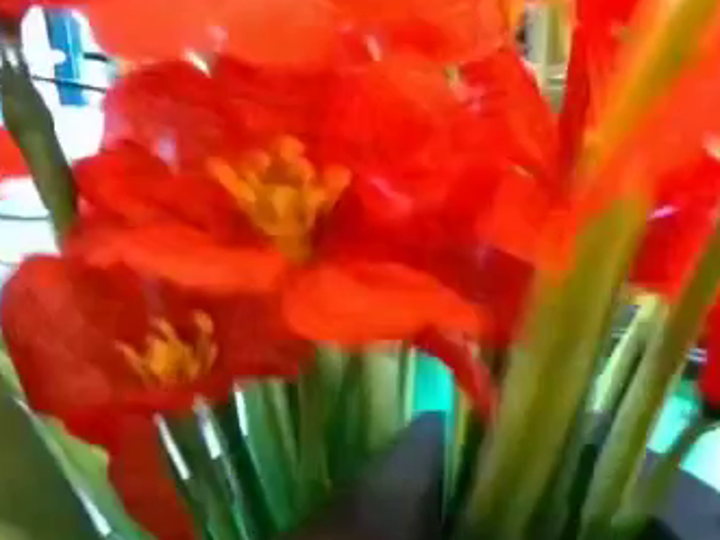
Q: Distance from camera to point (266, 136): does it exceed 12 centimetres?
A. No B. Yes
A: A.
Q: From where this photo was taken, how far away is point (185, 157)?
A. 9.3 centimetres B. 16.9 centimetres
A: A.
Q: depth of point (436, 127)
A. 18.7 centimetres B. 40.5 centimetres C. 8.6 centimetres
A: C.
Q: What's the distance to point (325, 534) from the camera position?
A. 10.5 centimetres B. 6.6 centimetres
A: B.
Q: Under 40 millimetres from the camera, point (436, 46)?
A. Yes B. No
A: B.
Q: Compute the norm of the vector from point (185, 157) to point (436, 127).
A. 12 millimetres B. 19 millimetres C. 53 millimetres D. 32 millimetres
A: D.
